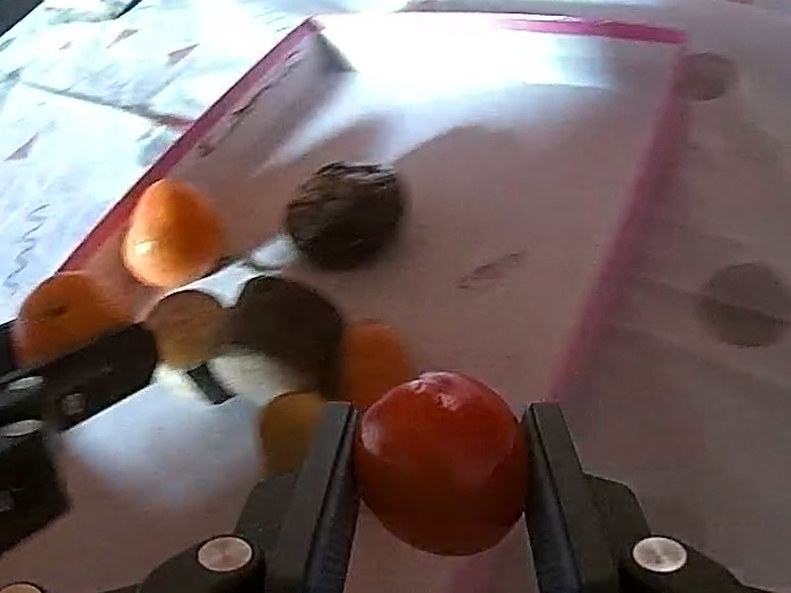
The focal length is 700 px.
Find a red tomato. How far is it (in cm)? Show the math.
Location: (439, 448)
Edge pixels: (355, 464), (527, 464)
Apparent size = 527 - 355 = 172 px
True size ≈ 2.7 cm
Distance from the camera = focal length × true size / apparent size = 700 × 2.7 / 172 = 11.0 cm
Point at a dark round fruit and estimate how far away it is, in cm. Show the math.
Location: (344, 215)
Edge pixels: (286, 213), (401, 220)
Apparent size = √((401 - 286)² + (220 - 213)²) = 115 px
True size ≈ 4.1 cm
Distance from the camera = focal length × true size / apparent size = 700 × 4.1 / 115 = 25.0 cm
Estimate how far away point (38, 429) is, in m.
0.111
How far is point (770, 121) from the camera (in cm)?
24.6
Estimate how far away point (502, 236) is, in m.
0.234
